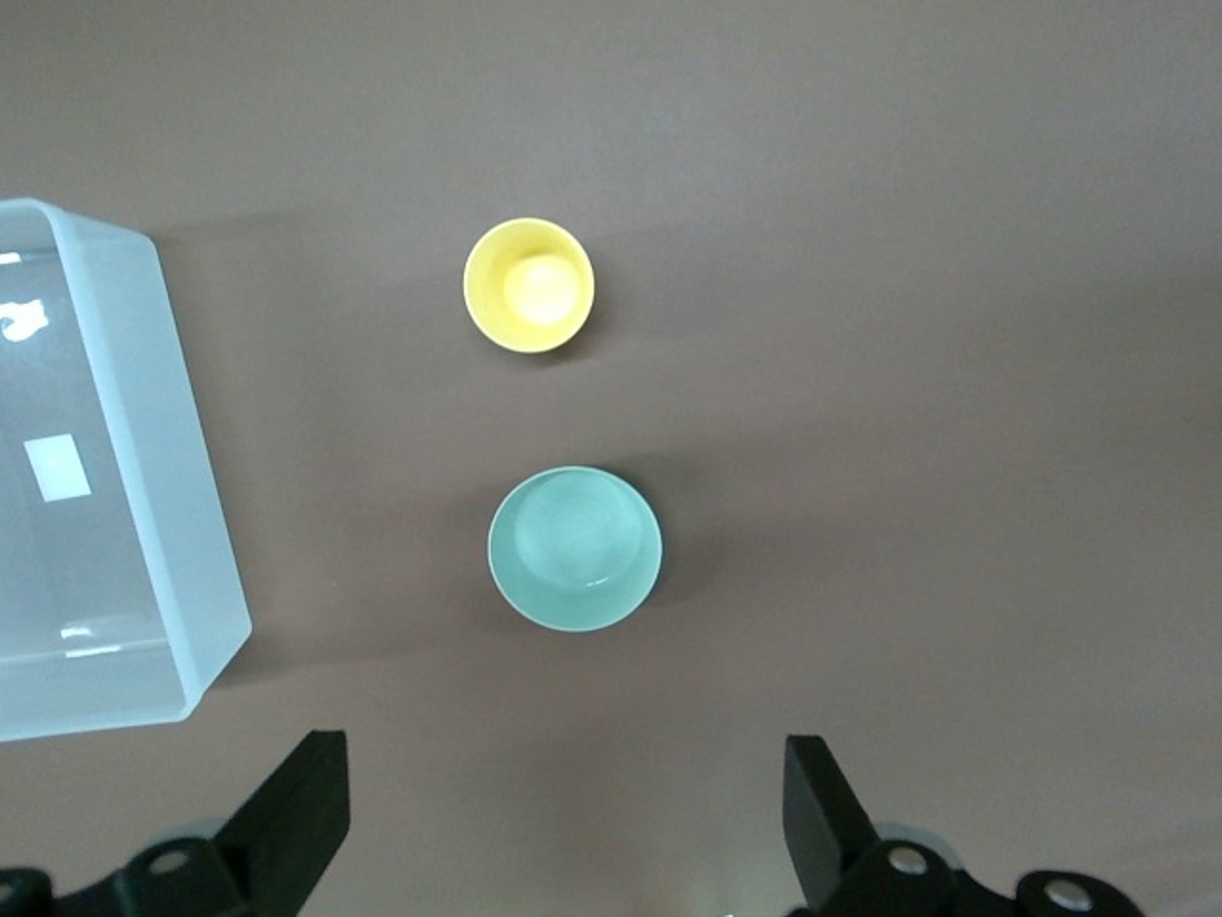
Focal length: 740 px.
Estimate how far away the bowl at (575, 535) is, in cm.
53.3
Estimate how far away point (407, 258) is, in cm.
50.5
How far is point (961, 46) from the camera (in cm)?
47.4
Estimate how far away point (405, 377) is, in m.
0.526
